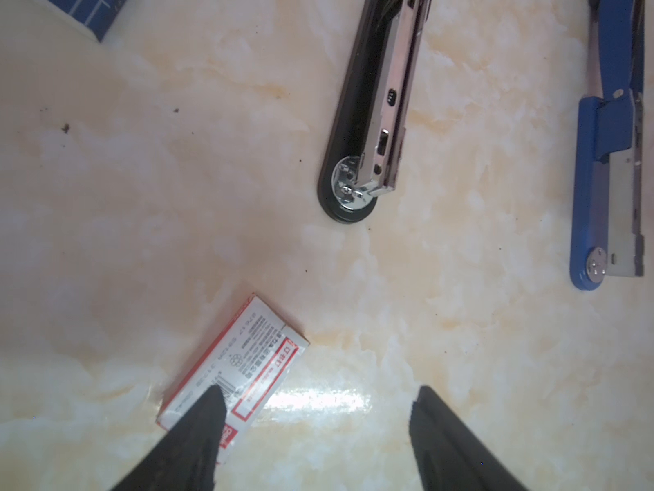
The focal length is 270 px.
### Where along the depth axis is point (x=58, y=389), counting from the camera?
Maybe 12.0 centimetres.

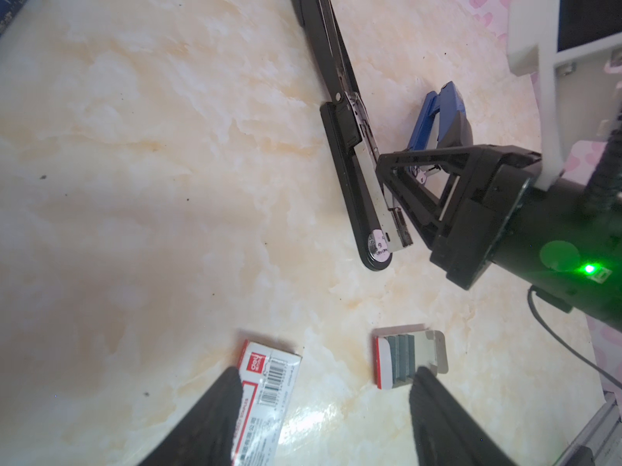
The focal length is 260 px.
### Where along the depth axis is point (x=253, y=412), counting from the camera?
Maybe 15.7 centimetres.

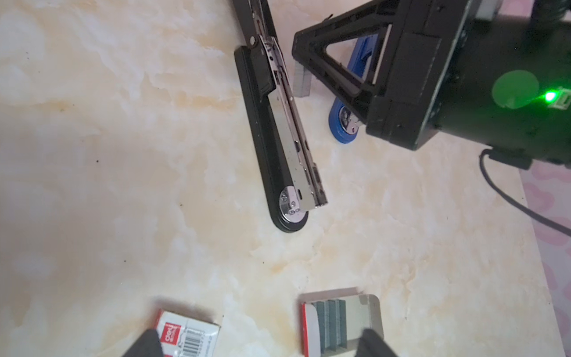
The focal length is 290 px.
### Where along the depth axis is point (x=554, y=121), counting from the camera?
Maybe 13.4 centimetres.

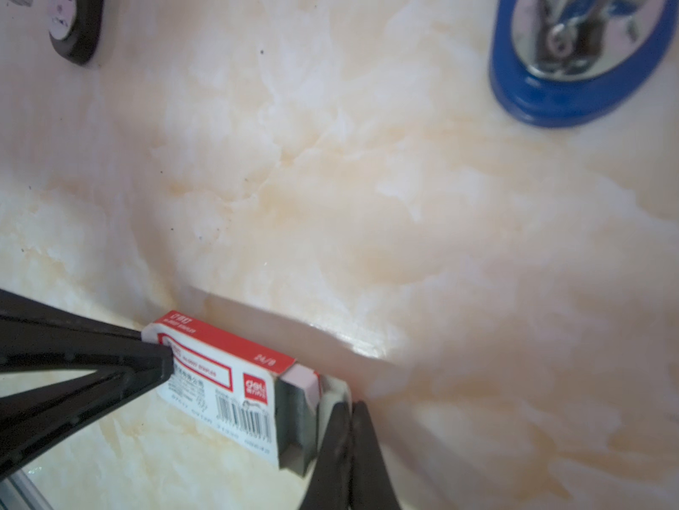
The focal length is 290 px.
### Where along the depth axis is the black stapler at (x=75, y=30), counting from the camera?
Maybe 15.4 centimetres.

